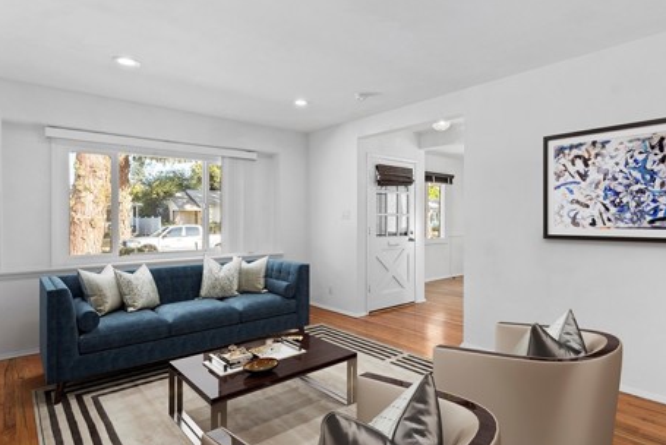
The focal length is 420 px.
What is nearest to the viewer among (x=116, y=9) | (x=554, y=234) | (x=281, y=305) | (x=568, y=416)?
(x=568, y=416)

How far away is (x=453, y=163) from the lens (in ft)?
27.6

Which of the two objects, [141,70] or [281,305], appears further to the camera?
[281,305]

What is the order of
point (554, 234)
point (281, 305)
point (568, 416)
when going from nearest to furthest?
point (568, 416) < point (554, 234) < point (281, 305)

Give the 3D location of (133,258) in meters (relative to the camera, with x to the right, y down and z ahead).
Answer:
(-2.11, 0.38, 4.66)

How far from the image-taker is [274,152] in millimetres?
5724

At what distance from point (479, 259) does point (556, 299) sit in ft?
2.46

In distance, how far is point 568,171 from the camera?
3093 mm

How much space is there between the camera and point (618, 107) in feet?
9.27

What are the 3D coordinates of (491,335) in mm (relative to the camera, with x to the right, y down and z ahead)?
(1435, 1017, 3659)

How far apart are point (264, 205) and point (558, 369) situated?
4653 millimetres

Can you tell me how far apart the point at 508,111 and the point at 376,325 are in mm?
2736

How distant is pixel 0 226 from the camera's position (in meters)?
3.92

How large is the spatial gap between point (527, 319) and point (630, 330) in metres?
0.74

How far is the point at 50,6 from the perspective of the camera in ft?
8.30

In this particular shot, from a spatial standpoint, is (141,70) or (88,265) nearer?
(141,70)

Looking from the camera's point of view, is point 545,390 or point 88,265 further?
point 88,265

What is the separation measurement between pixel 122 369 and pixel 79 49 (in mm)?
2478

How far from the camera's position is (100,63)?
11.3ft

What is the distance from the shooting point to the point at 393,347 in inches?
157

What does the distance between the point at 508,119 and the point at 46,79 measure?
161 inches

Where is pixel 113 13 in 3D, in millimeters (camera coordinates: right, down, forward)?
(-1310, -1262, 2588)

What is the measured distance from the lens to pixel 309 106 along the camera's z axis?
4.60m
